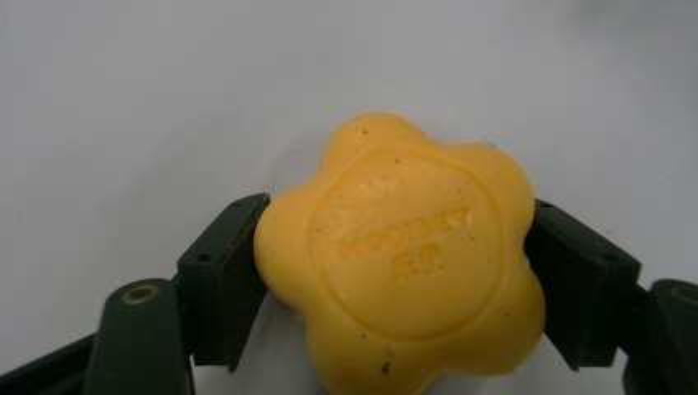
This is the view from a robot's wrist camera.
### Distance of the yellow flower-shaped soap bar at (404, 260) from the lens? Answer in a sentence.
The scene depth at the yellow flower-shaped soap bar at (404, 260) is 6.4 centimeters.

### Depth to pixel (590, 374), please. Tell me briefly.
The image puts pixel (590, 374) at a depth of 8.3 centimeters.

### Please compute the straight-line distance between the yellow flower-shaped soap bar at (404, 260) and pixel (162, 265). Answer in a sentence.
The straight-line distance between the yellow flower-shaped soap bar at (404, 260) and pixel (162, 265) is 7.6 centimeters.

